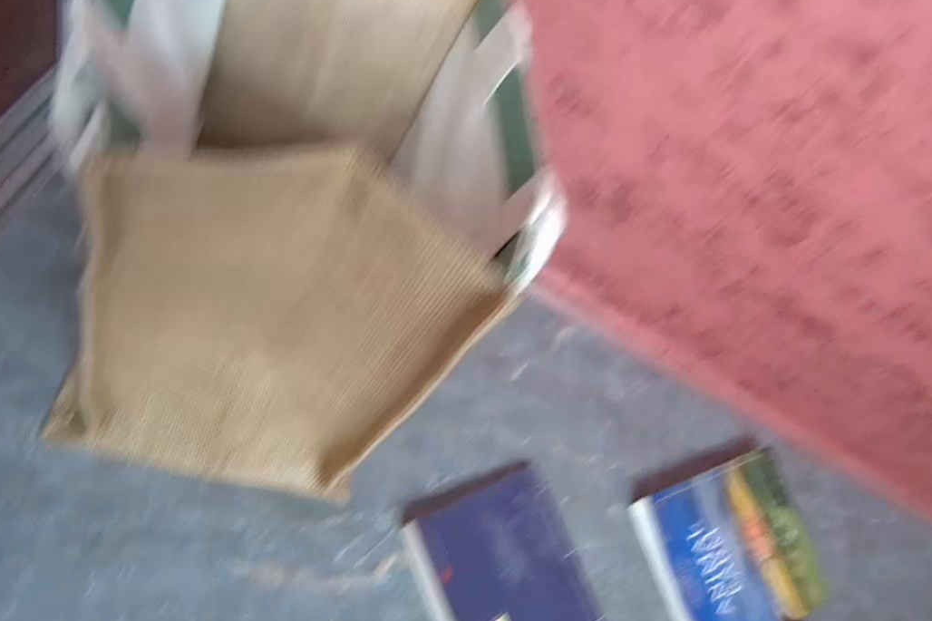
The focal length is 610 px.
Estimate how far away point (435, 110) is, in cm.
39.5
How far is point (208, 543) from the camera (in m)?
0.367
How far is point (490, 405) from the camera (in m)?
0.519
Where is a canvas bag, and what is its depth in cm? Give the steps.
Position in the image: (325, 271)
Edges: (53, 110), (564, 214)
Size in pixels = √((564 - 53)² + (214 - 110)²) = 521 px
Physical size ≈ 20.7 cm
Depth = focal length · physical size / size in pixels = 610 · 20.7 / 521 = 24.2 cm
